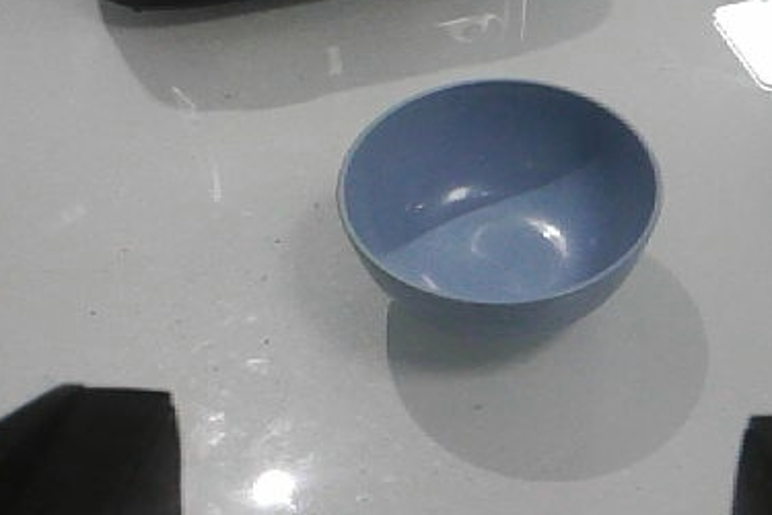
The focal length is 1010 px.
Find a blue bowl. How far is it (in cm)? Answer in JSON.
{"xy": [501, 200], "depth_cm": 47.9}
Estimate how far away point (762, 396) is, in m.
0.406
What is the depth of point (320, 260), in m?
0.470
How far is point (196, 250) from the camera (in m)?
0.477
